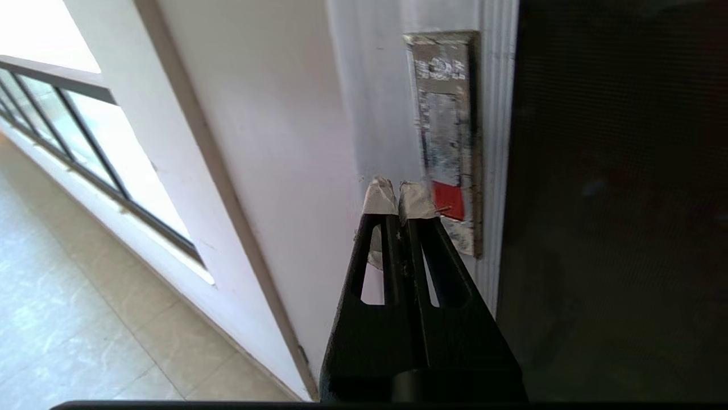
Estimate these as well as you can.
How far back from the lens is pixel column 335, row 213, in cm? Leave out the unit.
59
